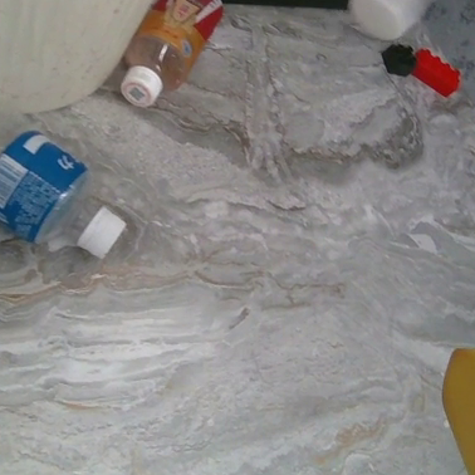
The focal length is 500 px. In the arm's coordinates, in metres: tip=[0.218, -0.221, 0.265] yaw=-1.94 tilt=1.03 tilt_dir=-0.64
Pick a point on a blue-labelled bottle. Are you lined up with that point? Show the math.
Blue-labelled bottle: at (33, 187)
Where the gripper would land if it went straight down: (26, 444)
Offset right in the image ≈ -0.026 m
Offset up in the image ≈ 0.137 m
Image right, in the arm's axes = (cos(yaw), sin(yaw)) = (cos(-1.94), sin(-1.94)) = (-0.361, -0.933)
Image up, in the arm's axes = (-sin(yaw), cos(yaw)) = (0.933, -0.361)
Move = offset right × image right + offset up × image up = -0.026 × (-0.361, -0.933) + 0.137 × (0.933, -0.361) = (0.137, -0.025) m
New position = tip + move = (0.218, -0.221) + (0.137, -0.025) = (0.355, -0.246) m
Length of the move = √(0.137² + (-0.025)²) = 0.139 m
Lined up (within 0.02 m)? 0.139 ≥ 0.02, so no
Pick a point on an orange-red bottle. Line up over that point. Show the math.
Orange-red bottle: at (171, 33)
Where the gripper would land if it went straight down: (26, 444)
Offset right in the image ≈ 0.059 m
Offset up in the image ≈ 0.303 m
Image right, in the arm's axes = (cos(yaw), sin(yaw)) = (cos(-1.94), sin(-1.94)) = (-0.361, -0.933)
Image up, in the arm's axes = (-sin(yaw), cos(yaw)) = (0.933, -0.361)
Move = offset right × image right + offset up × image up = 0.059 × (-0.361, -0.933) + 0.303 × (0.933, -0.361) = (0.261, -0.164) m
New position = tip + move = (0.218, -0.221) + (0.261, -0.164) = (0.479, -0.385) m
Length of the move = √(0.261² + (-0.164)²) = 0.308 m
Lined up already (within 0.02 m)? 0.308 ≥ 0.02, so no
